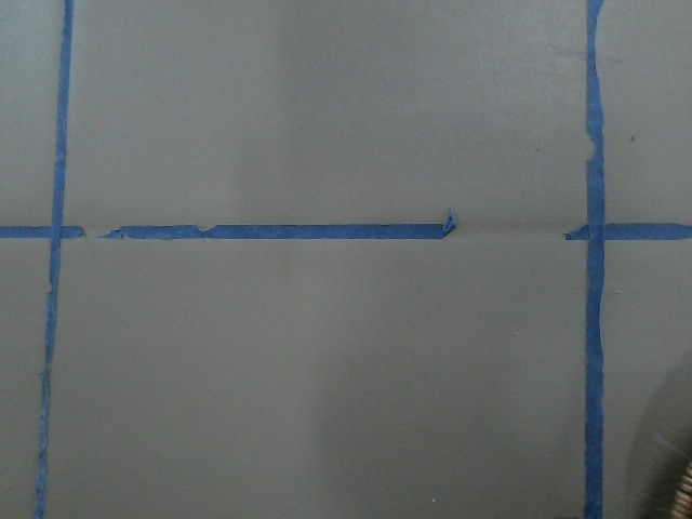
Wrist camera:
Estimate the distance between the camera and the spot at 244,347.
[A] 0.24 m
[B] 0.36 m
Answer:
[B] 0.36 m
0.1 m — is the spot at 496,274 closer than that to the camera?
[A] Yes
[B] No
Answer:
[B] No
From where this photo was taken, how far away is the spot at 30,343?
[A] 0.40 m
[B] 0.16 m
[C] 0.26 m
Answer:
[A] 0.40 m
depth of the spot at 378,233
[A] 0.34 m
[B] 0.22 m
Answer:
[A] 0.34 m
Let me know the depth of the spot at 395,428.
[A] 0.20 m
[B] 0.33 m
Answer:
[B] 0.33 m
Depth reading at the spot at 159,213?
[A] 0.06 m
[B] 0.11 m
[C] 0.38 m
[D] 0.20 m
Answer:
[C] 0.38 m
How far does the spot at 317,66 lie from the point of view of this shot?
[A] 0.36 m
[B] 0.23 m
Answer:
[A] 0.36 m
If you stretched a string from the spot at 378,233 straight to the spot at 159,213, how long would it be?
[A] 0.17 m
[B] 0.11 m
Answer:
[A] 0.17 m
